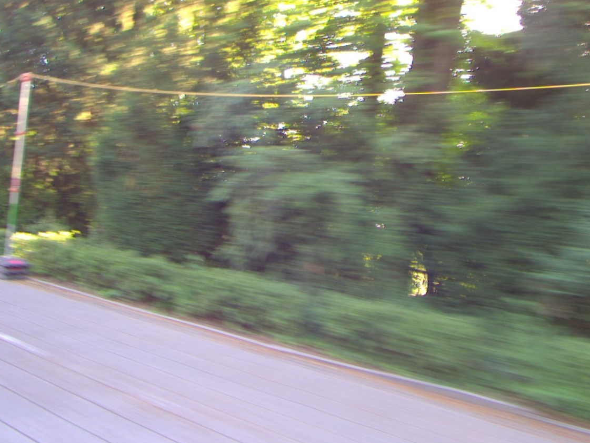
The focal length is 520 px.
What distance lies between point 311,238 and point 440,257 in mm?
1807

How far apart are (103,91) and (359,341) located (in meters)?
6.93

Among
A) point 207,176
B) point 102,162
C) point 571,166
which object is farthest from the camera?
point 102,162

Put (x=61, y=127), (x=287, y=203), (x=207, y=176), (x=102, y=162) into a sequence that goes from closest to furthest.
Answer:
(x=287, y=203), (x=207, y=176), (x=102, y=162), (x=61, y=127)

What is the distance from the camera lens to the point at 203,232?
9222 millimetres

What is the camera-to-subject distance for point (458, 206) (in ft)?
23.8

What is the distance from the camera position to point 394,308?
547cm

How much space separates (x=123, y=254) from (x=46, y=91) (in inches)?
297

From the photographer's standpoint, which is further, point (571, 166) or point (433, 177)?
point (433, 177)

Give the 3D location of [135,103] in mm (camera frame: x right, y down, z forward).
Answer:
(-2727, -1935, 9152)

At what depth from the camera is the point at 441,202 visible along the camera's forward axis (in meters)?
7.85

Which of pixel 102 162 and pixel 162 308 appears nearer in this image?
pixel 162 308

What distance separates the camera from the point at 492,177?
7050mm

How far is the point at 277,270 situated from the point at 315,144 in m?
2.06

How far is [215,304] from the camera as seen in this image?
6.95 m

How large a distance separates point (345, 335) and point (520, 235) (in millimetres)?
2457

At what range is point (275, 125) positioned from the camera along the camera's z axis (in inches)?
321

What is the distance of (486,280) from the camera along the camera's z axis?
21.2 ft

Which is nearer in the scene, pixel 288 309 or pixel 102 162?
pixel 288 309

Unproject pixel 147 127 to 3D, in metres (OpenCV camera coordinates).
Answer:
(-2.60, -1.57, 9.37)

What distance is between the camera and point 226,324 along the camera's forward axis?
7071 millimetres

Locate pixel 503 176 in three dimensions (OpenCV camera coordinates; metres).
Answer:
(2.93, -0.61, 7.19)

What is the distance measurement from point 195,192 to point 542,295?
582 cm
